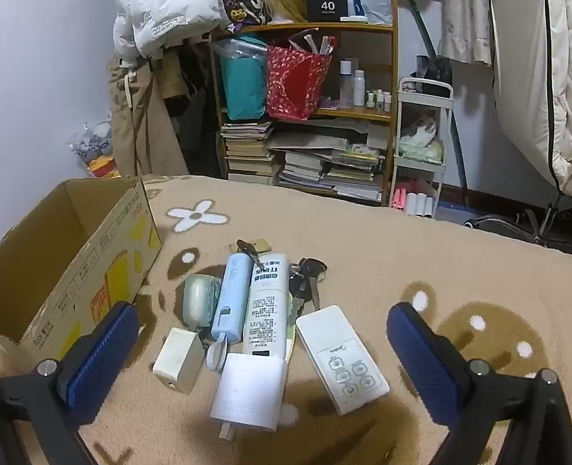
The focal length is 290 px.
Please tell me the depth of the tan flower-patterned blanket at pixel (478,265) as seen from the camera. Measure in cm. Just the number.
34.2
Please tell me the depth of the rounded pale green case at pixel (200,298) as seen from the camera. Measure in cm. Just the number.
26.5
Please tell me the depth of the white remote control at pixel (343,358) as seen from the camera. Measure in cm. Just the number.
24.5
Please tell me the depth of the white printed bottle at pixel (269,308) as seen from the camera. Measure in cm. Just the number.
28.1
Please tell me the depth of point (333,156) as seen from the camera. Measure in cm. Just the number.
108.2
Please tell me the depth of the smaller white charger cube at pixel (178,358) as seen from the camera. Measure in cm. Just the number.
21.5
